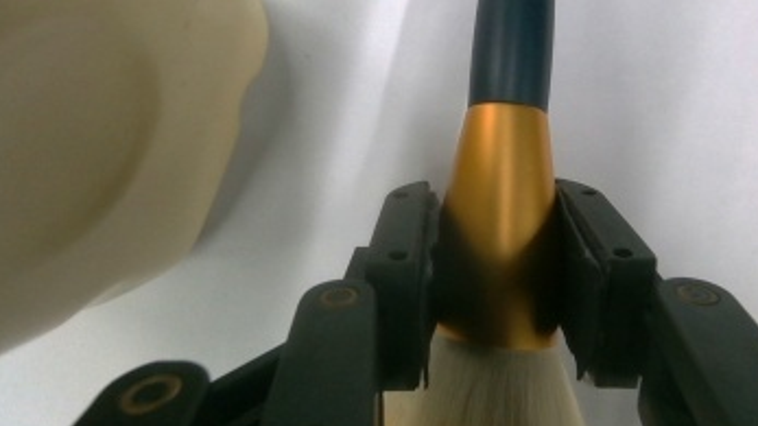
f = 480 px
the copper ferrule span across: 20 mm
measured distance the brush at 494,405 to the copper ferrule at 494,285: 19 mm
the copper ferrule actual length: 42 mm
